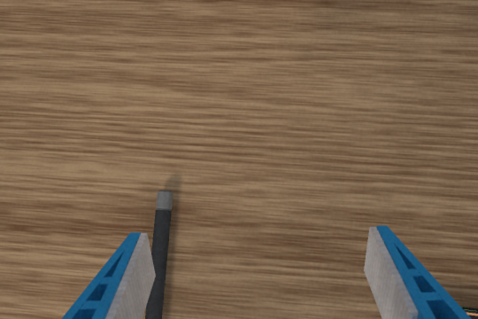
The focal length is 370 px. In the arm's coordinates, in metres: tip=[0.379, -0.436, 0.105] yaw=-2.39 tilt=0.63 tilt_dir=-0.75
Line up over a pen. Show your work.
Pen: at (159, 252)
Going straight down, the gripper lands at: (266, 237)
Offset right in the image ≈ -0.061 m
Offset up in the image ≈ -0.006 m
Image right, in the arm's axes = (cos(yaw), sin(yaw)) = (cos(-2.39), sin(-2.39)) = (-0.731, -0.683)
Image up, in the arm's axes = (-sin(yaw), cos(yaw)) = (0.683, -0.731)
Move = offset right * image right + offset up * image up = -0.061 * (-0.731, -0.683) + (-0.006) * (0.683, -0.731) = (0.040, 0.046) m
Goal = tip + move = (0.379, -0.436) + (0.040, 0.046) = (0.419, -0.390) m
Distance to move = sqrt(0.040^2 + 0.046^2) = 0.061 m
Already lined up (within 0.02 m)? 0.061 >= 0.02, so no
